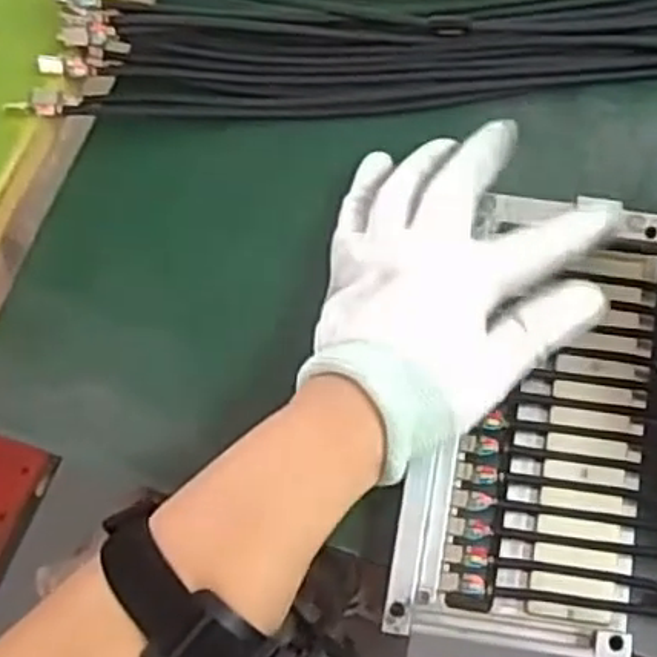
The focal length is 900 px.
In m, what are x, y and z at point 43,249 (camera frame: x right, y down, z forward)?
(-0.129, -0.034, 0.439)

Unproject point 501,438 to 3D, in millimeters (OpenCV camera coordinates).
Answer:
(75, 48, 380)

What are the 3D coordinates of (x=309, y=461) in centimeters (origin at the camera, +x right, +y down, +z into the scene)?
(-0.7, 5.2, 34.8)

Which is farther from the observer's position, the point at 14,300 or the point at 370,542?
the point at 14,300

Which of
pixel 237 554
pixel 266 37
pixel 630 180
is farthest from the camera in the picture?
pixel 266 37

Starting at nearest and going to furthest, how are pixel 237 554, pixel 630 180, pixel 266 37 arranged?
pixel 237 554 → pixel 630 180 → pixel 266 37

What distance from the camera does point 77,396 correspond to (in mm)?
417

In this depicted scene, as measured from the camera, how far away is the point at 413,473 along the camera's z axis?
36.7cm

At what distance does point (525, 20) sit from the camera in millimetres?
453

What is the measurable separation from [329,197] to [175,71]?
0.357ft

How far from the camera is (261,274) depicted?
41.2 centimetres

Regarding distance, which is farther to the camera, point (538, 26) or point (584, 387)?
point (538, 26)

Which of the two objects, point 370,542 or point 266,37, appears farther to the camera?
point 266,37

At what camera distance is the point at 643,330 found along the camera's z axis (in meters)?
0.389

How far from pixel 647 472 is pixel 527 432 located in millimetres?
54

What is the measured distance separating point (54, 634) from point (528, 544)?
187 mm

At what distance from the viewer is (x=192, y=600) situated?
319 mm

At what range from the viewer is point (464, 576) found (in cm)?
35.8

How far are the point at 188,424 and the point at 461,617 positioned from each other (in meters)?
0.144

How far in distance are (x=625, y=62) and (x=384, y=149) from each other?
12.8 cm

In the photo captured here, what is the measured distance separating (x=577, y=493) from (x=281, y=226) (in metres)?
0.177

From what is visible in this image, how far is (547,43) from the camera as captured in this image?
45.0 centimetres

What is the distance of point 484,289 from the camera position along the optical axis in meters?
0.372
